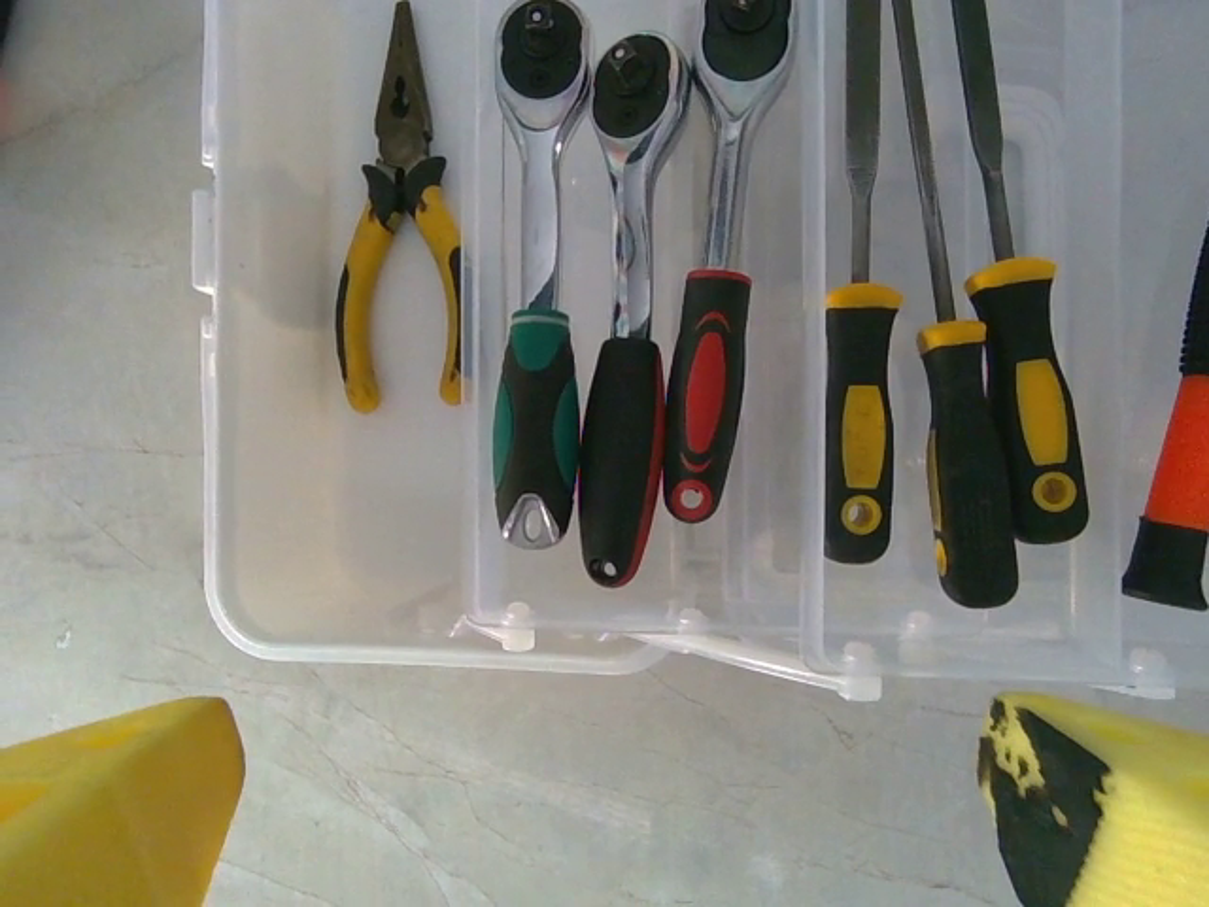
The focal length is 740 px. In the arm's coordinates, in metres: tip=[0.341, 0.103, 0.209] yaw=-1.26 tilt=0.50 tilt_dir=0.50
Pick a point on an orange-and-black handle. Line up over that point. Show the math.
Orange-and-black handle: at (1181, 475)
Spot straight below the gripper: (647, 599)
Gap right in the picture ~ 0.114 m
Gap up in the picture ~ 0.032 m
Picture right, in the arm's axes = (cos(yaw), sin(yaw)) = (cos(-1.26), sin(-1.26)) = (0.306, -0.952)
Picture up, in the arm's axes = (-sin(yaw), cos(yaw)) = (0.952, 0.306)
Move = gap right * picture right + gap up * picture up = 0.114 * (0.306, -0.952) + 0.032 * (0.952, 0.306) = (0.065, -0.099) m
New position = tip + move = (0.341, 0.103) + (0.065, -0.099) = (0.406, 0.004) m
Distance to move = sqrt(0.065**2 + (-0.099)**2) = 0.118 m
Lined up to begin with (within 0.02 m)? 0.118 >= 0.02, so no
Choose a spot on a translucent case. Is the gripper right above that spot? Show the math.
Translucent case: at (286, 513)
Spot straight below the gripper: (647, 599)
Gap right in the picture ~ -0.144 m
Gap up in the picture ~ 0.021 m
Picture right, in the arm's axes = (cos(yaw), sin(yaw)) = (cos(-1.26), sin(-1.26)) = (0.306, -0.952)
Picture up, in the arm's axes = (-sin(yaw), cos(yaw)) = (0.952, 0.306)
Move = gap right * picture right + gap up * picture up = -0.144 * (0.306, -0.952) + 0.021 * (0.952, 0.306) = (-0.024, 0.144) m
New position = tip + move = (0.341, 0.103) + (-0.024, 0.144) = (0.317, 0.247) m
Distance to move = sqrt((-0.024)**2 + 0.144**2) = 0.146 m
Lined up (within 0.02 m)? 0.146 >= 0.02, so no
